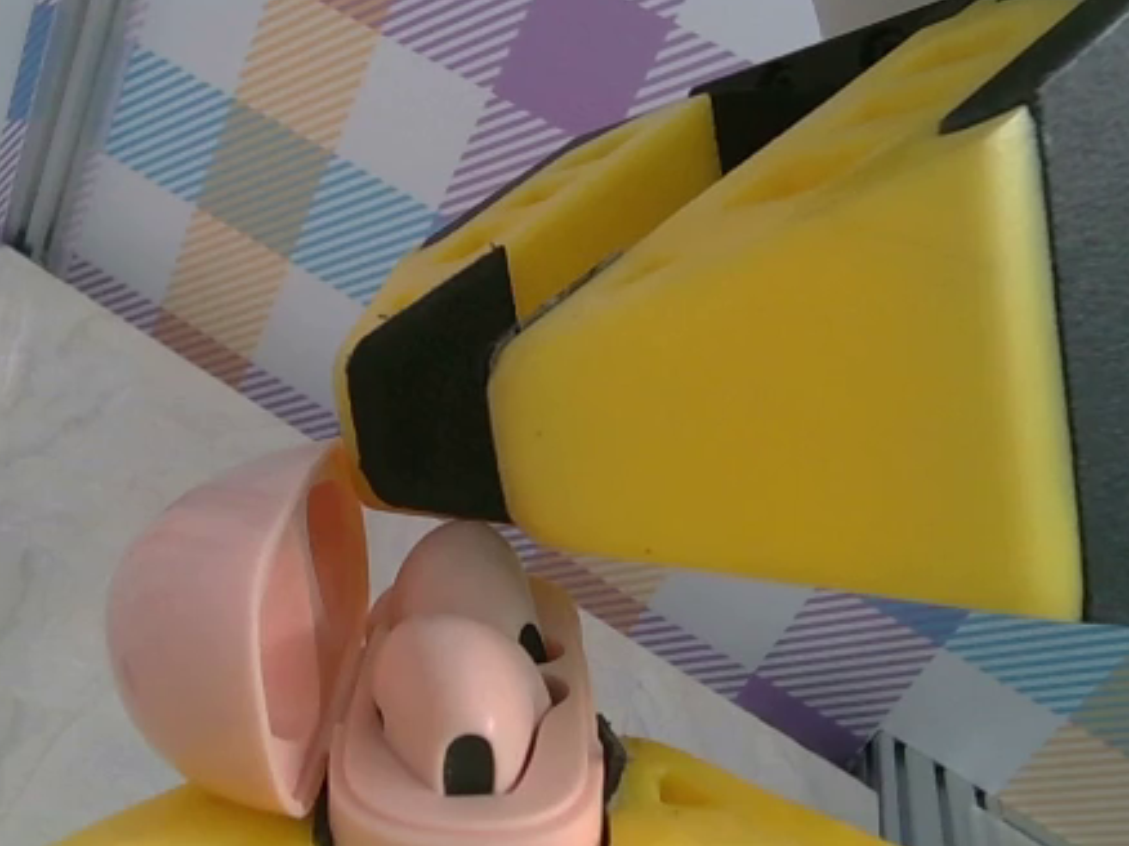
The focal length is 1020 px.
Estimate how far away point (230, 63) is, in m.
0.730
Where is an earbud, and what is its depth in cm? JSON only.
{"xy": [460, 695], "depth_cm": 7.0}
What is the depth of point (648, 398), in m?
0.069
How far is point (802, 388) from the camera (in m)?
0.066
